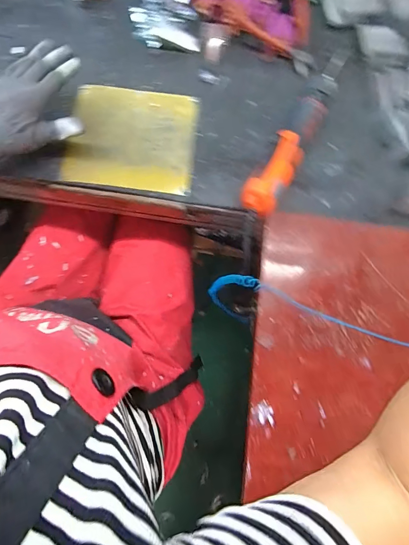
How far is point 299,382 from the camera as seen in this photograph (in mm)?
391

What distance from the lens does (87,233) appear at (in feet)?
1.822

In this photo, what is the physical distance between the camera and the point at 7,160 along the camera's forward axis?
1.374ft

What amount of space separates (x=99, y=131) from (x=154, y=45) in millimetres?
171

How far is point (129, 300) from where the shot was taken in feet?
1.719

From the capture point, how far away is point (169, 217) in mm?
501

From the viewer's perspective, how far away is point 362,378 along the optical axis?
399mm

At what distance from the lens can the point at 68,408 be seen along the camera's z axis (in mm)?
214

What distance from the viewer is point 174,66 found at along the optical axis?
471 millimetres

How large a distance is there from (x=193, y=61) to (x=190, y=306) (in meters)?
0.398

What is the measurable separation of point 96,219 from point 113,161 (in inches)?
6.05

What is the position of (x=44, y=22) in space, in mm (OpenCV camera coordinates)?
(-252, -394, 469)

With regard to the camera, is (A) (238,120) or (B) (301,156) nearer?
(B) (301,156)

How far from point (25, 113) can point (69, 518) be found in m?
0.391

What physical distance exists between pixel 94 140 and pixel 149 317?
0.277 m

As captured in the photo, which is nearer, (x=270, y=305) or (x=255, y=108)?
(x=270, y=305)

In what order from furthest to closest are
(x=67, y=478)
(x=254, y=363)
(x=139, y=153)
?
(x=139, y=153) → (x=254, y=363) → (x=67, y=478)

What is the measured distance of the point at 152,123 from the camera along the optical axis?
17.77 inches

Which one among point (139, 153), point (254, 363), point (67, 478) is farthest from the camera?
point (139, 153)

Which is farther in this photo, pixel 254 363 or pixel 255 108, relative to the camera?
pixel 255 108

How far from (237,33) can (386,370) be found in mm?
515

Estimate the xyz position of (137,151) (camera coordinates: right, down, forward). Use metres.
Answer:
(-0.096, -0.172, 0.438)

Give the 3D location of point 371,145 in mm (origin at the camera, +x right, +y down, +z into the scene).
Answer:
(243, -188, 473)
